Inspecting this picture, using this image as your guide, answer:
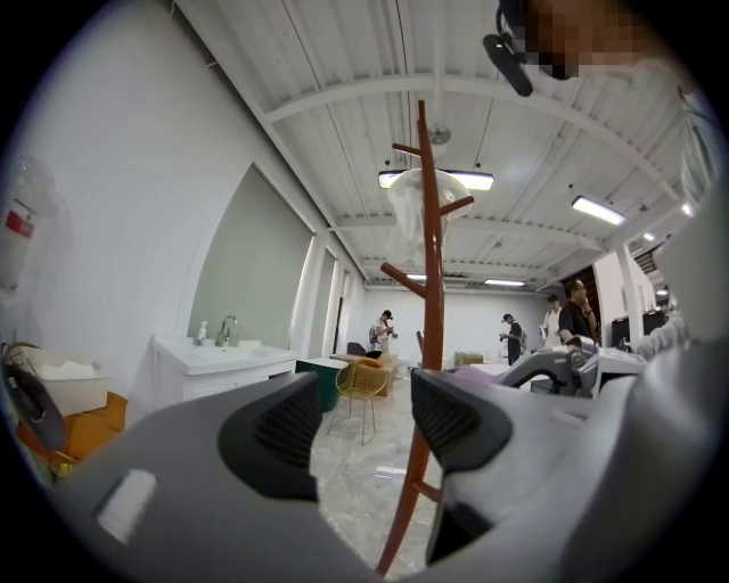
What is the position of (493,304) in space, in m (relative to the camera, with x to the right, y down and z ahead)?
(3.427, 0.419, 3.988)

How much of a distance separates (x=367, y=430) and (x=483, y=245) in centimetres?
353.4

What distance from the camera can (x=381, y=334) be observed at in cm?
355.7

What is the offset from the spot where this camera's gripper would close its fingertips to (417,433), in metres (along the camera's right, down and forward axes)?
(0.071, 0.170, 0.103)

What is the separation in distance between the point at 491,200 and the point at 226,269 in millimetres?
3112

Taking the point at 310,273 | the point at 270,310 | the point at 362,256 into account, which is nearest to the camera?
the point at 270,310

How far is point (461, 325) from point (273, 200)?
15.493 feet

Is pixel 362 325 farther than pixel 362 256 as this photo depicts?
Yes

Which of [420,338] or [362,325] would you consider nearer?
[420,338]

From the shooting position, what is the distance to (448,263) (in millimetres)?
3750

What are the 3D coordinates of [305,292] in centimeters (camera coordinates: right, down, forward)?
(-87.8, 4.3, 240.3)

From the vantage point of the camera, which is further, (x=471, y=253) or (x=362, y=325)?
(x=362, y=325)

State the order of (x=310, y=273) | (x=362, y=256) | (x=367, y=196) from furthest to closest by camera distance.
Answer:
(x=362, y=256) → (x=310, y=273) → (x=367, y=196)

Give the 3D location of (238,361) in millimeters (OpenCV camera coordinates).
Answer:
(-721, 410, 794)

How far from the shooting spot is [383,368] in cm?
268.3

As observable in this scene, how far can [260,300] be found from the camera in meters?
1.64

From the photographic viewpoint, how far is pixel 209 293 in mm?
1046

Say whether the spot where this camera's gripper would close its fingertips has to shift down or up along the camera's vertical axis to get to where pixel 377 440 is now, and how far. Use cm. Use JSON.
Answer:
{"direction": "down", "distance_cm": 137.6}

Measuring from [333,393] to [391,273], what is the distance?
6.369ft

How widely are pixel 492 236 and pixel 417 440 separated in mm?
3404

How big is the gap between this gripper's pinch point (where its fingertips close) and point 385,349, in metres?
3.59

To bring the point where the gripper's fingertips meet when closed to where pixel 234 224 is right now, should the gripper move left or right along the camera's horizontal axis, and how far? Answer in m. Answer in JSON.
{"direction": "left", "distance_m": 1.164}

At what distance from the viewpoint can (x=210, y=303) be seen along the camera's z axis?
1.05 meters

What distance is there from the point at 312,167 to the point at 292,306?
5.890ft

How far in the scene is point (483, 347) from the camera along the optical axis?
3916 millimetres

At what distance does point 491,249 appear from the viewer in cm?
298.2

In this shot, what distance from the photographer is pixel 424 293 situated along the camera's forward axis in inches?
10.74
